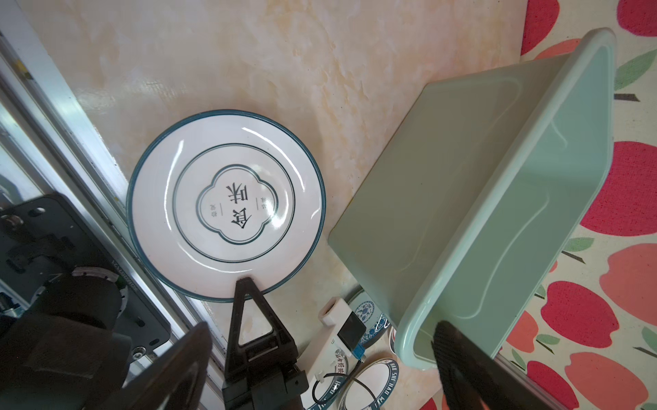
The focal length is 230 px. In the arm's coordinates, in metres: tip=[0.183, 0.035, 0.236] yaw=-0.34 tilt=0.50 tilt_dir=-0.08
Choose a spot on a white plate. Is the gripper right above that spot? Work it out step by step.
White plate: at (227, 197)
Going straight down, the gripper lands at: (240, 195)
Gap right in the picture ~ -0.013 m
Gap up in the picture ~ 0.000 m
Picture right, in the arm's axes = (cos(yaw), sin(yaw)) = (cos(-0.34), sin(-0.34)) = (0.943, -0.333)
Picture up, in the arm's axes = (-sin(yaw), cos(yaw)) = (0.333, 0.943)
Move = gap right * picture right + gap up * picture up = -0.013 * (0.943, -0.333) + 0.000 * (0.333, 0.943) = (-0.012, 0.004) m
New position = tip + move = (0.183, 0.035) + (-0.012, 0.004) = (0.171, 0.039) m
Distance to move = sqrt((-0.012)**2 + 0.004**2) = 0.013 m
Lined up (within 0.02 m)? 0.013 < 0.02, so yes
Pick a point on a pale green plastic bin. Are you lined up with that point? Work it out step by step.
Pale green plastic bin: at (482, 184)
Going straight down, the gripper lands at: (240, 195)
Gap right in the picture ~ 0.200 m
Gap up in the picture ~ 0.021 m
Picture right, in the arm's axes = (cos(yaw), sin(yaw)) = (cos(-0.34), sin(-0.34)) = (0.943, -0.333)
Picture up, in the arm's axes = (-sin(yaw), cos(yaw)) = (0.333, 0.943)
Move = gap right * picture right + gap up * picture up = 0.200 * (0.943, -0.333) + 0.021 * (0.333, 0.943) = (0.196, -0.047) m
New position = tip + move = (0.183, 0.035) + (0.196, -0.047) = (0.379, -0.012) m
Distance to move = sqrt(0.196**2 + (-0.047)**2) = 0.202 m
Lined up (within 0.02 m)? 0.202 >= 0.02, so no
